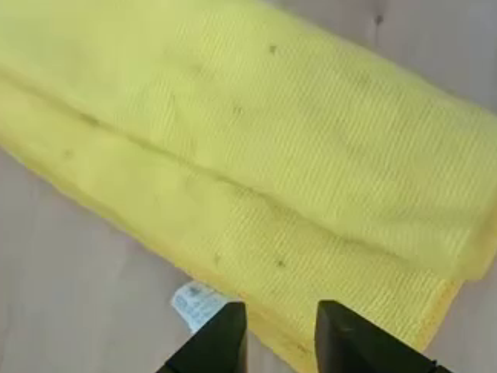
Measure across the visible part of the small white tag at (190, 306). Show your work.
Actual size ≈ 1.8 cm
Edges: (179, 317), (209, 289)
Apparent size = sqrt((209 - 179)^2 + (317 - 289)^2) = 41 px
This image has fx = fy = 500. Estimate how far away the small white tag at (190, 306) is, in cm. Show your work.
Distance from the camera = focal length * actual size / apparent size = 500 * 1.8 / 41 = 22.0 cm
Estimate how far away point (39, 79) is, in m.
0.232
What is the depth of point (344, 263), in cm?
20.3
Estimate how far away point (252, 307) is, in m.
0.207
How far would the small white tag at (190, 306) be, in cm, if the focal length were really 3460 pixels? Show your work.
Distance from the camera = focal length * actual size / apparent size = 3460 * 1.8 / 41 = 151.9 cm
